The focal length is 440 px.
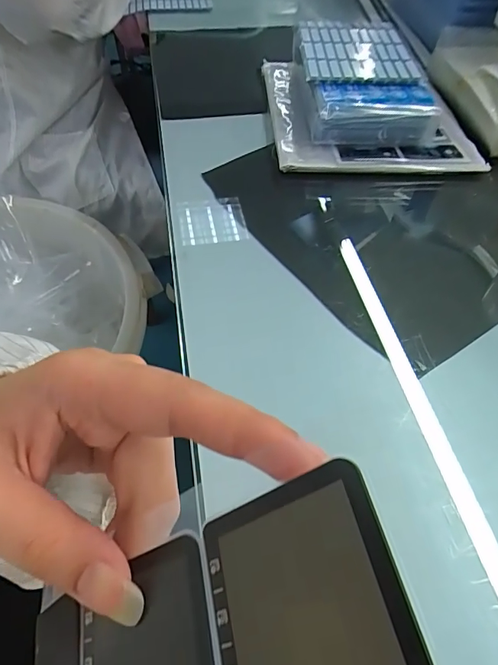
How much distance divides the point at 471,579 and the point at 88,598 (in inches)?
7.52

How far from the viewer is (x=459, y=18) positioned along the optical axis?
54.8cm

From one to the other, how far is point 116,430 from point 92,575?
0.040 metres

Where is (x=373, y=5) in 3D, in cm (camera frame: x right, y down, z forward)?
(22.3, -58.8, 78.8)

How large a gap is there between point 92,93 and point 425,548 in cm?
84.9

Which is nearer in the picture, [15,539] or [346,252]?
[15,539]

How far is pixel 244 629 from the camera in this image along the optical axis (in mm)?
103

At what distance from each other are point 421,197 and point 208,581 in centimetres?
73.8

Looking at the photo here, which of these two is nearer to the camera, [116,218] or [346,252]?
[116,218]

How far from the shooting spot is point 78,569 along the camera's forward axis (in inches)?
4.92

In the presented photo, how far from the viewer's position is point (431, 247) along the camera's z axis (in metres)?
1.644

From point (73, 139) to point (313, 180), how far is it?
53.8 centimetres

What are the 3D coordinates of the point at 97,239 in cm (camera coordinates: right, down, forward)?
(-23.8, -14.6, 68.7)

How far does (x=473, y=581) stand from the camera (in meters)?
0.220

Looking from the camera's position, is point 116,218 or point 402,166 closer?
point 402,166

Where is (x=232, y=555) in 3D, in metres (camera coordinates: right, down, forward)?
(-0.004, 0.057, 0.111)

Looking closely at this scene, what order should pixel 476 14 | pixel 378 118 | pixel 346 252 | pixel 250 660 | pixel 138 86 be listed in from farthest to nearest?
pixel 346 252 → pixel 138 86 → pixel 476 14 → pixel 378 118 → pixel 250 660

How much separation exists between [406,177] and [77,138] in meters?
0.610

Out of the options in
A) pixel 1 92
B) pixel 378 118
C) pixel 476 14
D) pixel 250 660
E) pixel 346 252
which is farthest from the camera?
pixel 346 252

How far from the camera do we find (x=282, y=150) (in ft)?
1.457

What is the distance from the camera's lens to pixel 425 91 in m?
0.444

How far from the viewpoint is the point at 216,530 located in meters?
0.117

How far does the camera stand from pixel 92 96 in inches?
30.57
